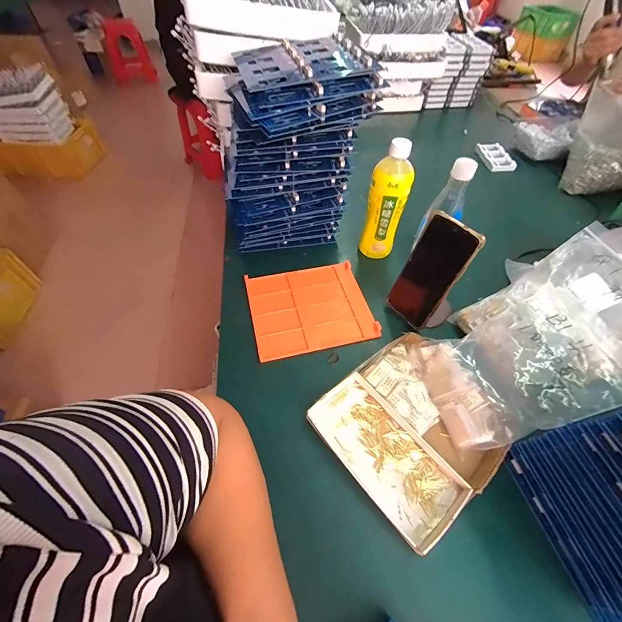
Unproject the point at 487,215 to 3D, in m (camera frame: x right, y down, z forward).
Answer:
(0.489, -0.264, 0.843)

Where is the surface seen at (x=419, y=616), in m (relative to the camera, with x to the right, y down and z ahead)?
(0.106, 0.298, 0.297)

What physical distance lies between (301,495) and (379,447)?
11.0 cm

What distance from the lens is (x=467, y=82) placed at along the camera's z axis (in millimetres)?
988

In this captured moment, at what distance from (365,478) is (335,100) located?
51.5cm

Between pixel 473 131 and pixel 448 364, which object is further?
pixel 473 131

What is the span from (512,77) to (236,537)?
1.651 meters

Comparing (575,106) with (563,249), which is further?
(575,106)

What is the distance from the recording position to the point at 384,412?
414 millimetres

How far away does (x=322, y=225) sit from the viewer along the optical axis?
59.5 cm

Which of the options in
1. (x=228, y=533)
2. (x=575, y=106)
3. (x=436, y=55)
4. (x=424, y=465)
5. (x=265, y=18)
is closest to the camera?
(x=228, y=533)

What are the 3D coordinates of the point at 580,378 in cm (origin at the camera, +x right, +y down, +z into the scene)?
(33.5, 8.4, 37.8)

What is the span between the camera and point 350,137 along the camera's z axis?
0.491m

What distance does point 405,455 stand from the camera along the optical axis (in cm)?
38.0

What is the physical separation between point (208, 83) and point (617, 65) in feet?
4.028

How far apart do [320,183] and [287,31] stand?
273 millimetres

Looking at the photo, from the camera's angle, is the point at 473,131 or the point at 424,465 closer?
the point at 424,465

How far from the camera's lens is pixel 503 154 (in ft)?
2.729

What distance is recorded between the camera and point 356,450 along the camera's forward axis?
382 millimetres

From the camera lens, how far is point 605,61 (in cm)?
85.6

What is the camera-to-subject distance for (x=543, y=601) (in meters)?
0.310

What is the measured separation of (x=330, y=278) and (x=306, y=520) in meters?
0.369

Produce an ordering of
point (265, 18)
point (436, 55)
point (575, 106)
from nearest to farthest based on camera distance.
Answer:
point (265, 18) → point (436, 55) → point (575, 106)
